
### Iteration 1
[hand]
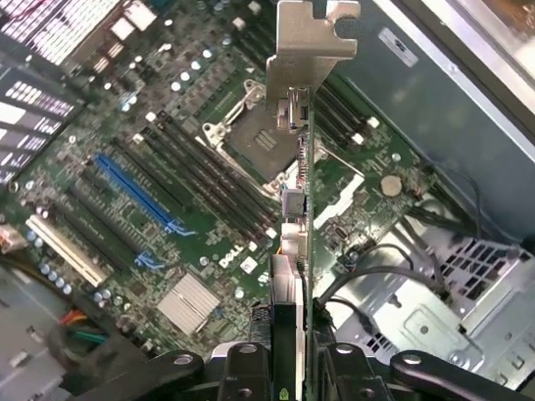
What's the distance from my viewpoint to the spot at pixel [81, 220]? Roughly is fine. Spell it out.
Thirty-six centimetres
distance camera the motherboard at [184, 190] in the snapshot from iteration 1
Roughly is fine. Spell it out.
Thirty-six centimetres
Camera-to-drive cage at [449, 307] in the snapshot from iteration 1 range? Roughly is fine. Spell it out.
Twenty-nine centimetres

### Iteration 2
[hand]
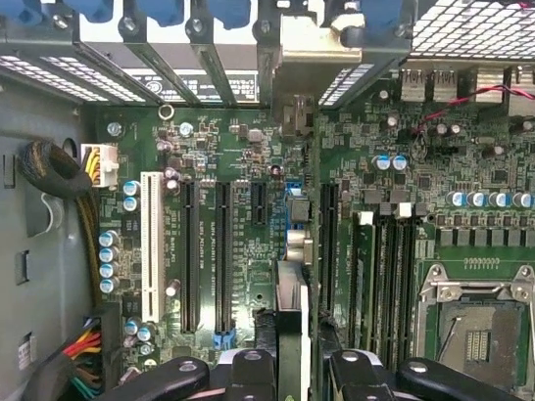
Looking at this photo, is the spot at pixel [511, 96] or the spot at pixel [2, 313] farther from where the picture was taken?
The spot at pixel [511, 96]
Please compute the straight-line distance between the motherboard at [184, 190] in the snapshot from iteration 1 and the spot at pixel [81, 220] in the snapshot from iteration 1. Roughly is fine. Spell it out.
Ten centimetres
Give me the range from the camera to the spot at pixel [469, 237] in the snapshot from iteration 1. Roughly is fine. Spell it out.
Thirty-seven centimetres
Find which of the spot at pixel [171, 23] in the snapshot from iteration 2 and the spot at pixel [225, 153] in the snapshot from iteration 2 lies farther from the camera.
The spot at pixel [225, 153] in the snapshot from iteration 2
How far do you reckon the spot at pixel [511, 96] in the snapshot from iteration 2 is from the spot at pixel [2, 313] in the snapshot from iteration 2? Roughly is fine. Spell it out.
Twenty-six centimetres
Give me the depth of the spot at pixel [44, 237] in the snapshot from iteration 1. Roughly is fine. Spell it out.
Thirty-four centimetres
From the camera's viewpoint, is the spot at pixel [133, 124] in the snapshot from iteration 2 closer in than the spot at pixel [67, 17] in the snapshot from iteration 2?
No
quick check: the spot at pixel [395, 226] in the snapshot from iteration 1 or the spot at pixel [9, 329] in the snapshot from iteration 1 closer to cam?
The spot at pixel [9, 329] in the snapshot from iteration 1
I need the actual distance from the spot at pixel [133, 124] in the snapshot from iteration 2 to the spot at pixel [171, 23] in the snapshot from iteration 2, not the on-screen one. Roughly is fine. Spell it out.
Twelve centimetres
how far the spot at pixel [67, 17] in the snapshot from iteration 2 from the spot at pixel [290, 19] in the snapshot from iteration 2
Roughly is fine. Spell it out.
Seven centimetres
